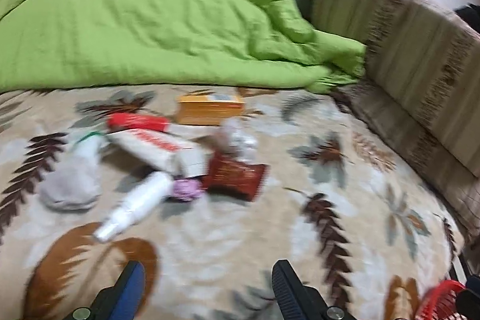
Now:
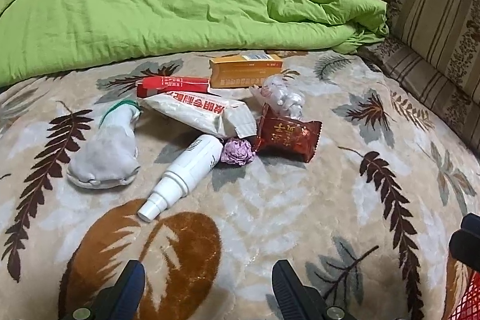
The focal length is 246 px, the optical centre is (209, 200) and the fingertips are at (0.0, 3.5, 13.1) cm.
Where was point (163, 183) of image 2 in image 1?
[118, 211]
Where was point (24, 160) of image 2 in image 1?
[3, 173]
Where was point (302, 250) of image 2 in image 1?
[230, 279]
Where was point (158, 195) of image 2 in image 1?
[112, 221]
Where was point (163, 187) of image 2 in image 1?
[117, 214]
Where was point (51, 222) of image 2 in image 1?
[22, 233]
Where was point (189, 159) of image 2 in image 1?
[142, 192]
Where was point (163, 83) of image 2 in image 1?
[127, 120]
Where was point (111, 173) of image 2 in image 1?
[75, 198]
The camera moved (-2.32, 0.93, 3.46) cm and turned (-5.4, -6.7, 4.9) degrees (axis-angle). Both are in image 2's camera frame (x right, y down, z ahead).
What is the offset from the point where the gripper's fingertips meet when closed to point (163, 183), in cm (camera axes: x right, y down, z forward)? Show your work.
Match in image 1: (118, 211)
Lens distortion: too large to triangulate
Estimated depth ≈ 19.8 cm
Right of the camera = (x − centre x) × depth ÷ focal length = (163 − 209) × 19.8 ÷ 246 = -3.7 cm
Down from the camera = (y − centre y) × depth ÷ focal length = (183 − 200) × 19.8 ÷ 246 = -1.4 cm
Offset = (right, down, depth) − fingertips = (-3.7, -1.4, 19.8) − (0.0, 3.5, 13.1) = (-3.7, -4.9, 6.7) cm
Would the fingertips close on that exact spot? no
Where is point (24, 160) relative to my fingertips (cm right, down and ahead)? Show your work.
Match in image 1: (3, 173)
Lens distortion: too large to triangulate
Estimated depth ≈ 21.4 cm
Right of the camera ≈ -20.6 cm
Down from the camera ≈ -4.5 cm
Offset = (right, down, depth) − fingertips = (-20.6, -4.5, 21.4) − (0.0, 3.5, 13.1) = (-20.6, -8.0, 8.3) cm
Would the fingertips close on that exact spot? no
